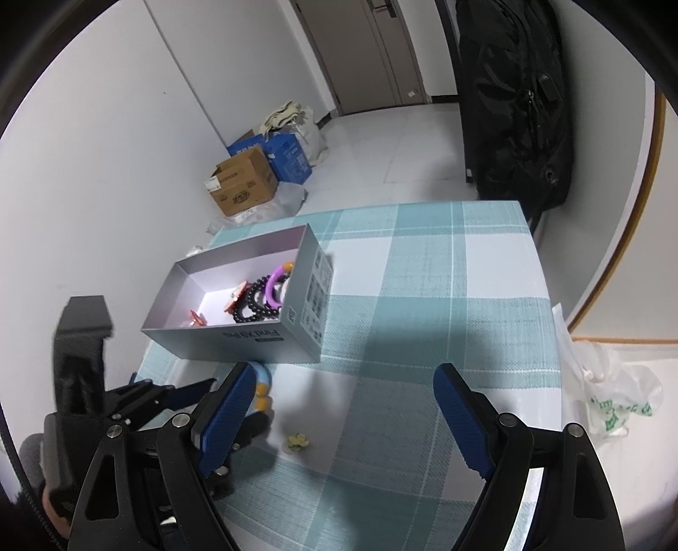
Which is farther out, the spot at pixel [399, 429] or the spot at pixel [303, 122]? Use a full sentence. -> Given the spot at pixel [399, 429] and the spot at pixel [303, 122], the farther one from the lens is the spot at pixel [303, 122].
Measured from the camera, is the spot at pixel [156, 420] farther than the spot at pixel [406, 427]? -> Yes
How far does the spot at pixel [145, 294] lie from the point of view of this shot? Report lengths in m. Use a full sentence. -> The spot at pixel [145, 294] is at a depth of 0.827 m.
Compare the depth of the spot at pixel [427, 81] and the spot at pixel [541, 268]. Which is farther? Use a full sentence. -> In this photo, of the spot at pixel [427, 81] and the spot at pixel [541, 268], the more distant one is the spot at pixel [427, 81].
